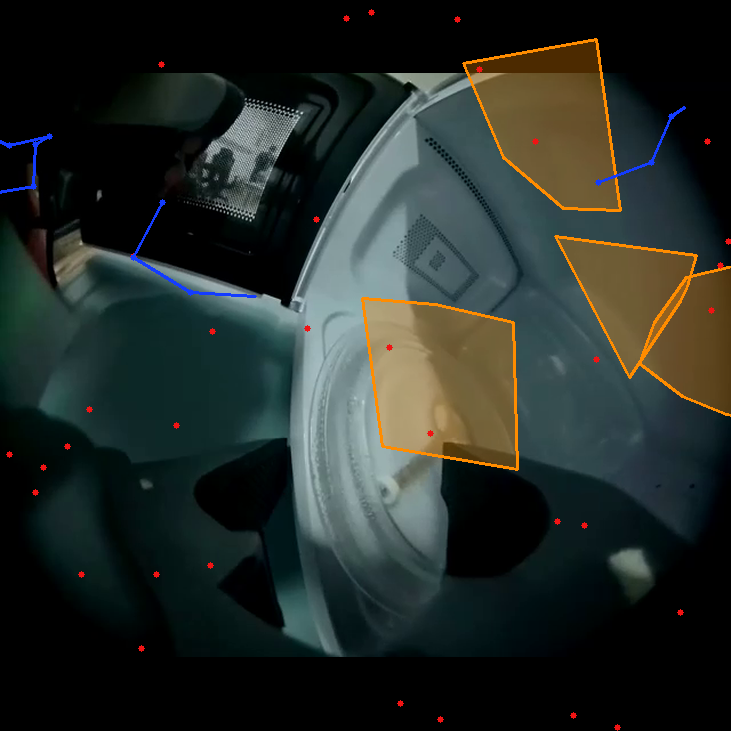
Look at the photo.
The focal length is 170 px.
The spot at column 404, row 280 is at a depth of 20 centimetres.
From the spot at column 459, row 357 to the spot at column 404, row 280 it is 17 centimetres.
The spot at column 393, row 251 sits 17 centimetres from the camera.
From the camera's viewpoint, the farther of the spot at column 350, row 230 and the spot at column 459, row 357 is the spot at column 459, row 357.
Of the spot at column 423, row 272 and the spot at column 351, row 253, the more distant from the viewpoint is the spot at column 423, row 272.
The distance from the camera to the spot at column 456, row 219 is 14 centimetres.
